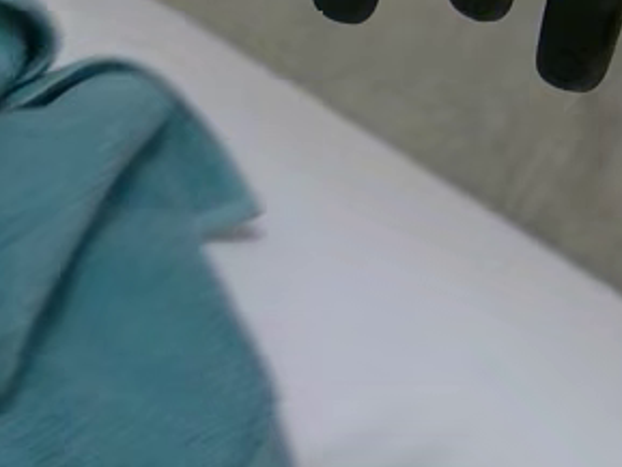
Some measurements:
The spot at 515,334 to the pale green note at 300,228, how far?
I don't see the pale green note anywhere in the frame.
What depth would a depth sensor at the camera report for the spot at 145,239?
It's 37.3 cm away.
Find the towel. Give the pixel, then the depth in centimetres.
89,323, 32.1 cm
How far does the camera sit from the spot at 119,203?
I'd say 39.1 cm.
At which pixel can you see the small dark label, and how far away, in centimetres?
I'd need a view that shows the small dark label, and this one doesn't.
